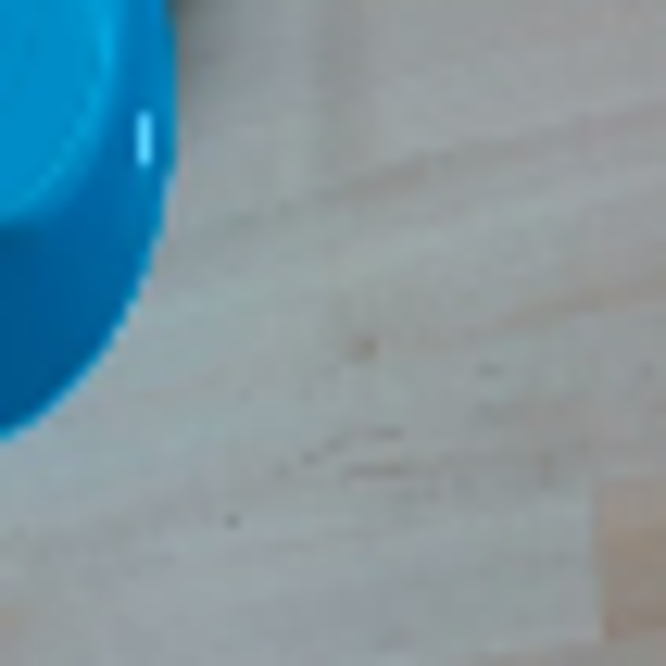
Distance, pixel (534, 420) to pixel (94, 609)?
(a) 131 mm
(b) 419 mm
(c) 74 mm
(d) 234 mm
(a) 131 mm

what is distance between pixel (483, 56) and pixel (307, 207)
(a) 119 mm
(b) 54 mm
(b) 54 mm

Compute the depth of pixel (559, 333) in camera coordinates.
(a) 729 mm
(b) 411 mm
(b) 411 mm

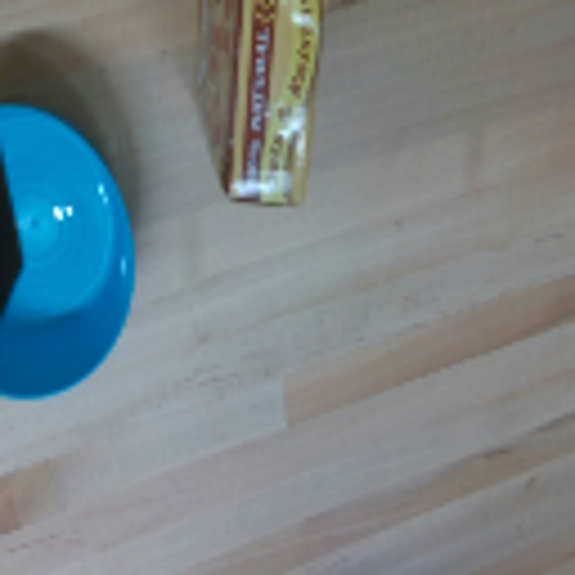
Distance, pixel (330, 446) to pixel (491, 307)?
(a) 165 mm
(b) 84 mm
(a) 165 mm

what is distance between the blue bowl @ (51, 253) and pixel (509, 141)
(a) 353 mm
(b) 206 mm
(a) 353 mm

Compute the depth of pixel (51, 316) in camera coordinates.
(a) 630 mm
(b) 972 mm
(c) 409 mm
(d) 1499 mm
(c) 409 mm

